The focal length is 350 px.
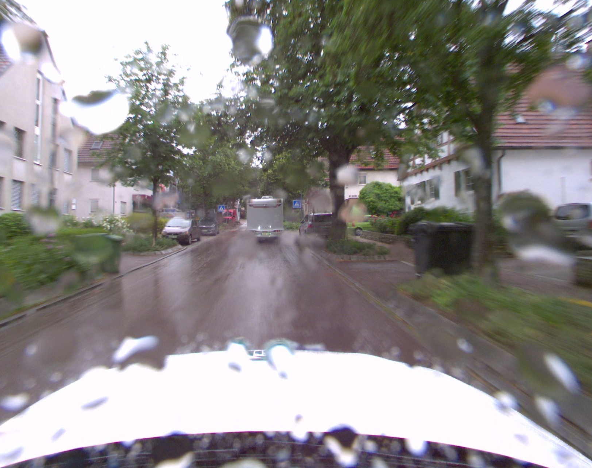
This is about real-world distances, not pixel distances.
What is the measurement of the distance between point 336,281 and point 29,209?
18.6m

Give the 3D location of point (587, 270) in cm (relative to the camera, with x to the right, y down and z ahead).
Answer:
(579, 69, 792)

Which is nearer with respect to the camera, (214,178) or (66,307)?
(66,307)

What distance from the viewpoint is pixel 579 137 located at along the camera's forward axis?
56.6 ft

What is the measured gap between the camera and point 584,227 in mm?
13272

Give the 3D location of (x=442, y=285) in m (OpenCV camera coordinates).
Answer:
(2.53, 0.88, 6.70)

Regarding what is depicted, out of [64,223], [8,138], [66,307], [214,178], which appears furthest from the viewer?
[214,178]

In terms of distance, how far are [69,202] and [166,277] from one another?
703 inches

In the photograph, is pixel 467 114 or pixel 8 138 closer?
pixel 467 114

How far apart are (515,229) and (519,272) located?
400 cm

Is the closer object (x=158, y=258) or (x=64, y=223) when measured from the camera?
(x=158, y=258)

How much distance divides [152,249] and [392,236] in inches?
463

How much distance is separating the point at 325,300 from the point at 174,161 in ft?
41.6

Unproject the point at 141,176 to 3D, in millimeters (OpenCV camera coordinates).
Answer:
(-7281, -2624, 15711)

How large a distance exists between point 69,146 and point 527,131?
1024 inches

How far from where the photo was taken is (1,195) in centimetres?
1610

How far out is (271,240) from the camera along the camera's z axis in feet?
69.9

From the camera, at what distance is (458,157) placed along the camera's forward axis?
756 inches

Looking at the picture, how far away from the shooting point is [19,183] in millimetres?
17478

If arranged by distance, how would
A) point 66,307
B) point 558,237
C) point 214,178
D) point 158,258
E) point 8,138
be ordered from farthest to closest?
point 214,178
point 8,138
point 558,237
point 158,258
point 66,307

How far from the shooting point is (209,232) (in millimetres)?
28734

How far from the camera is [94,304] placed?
27.3 ft

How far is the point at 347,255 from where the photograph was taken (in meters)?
12.6
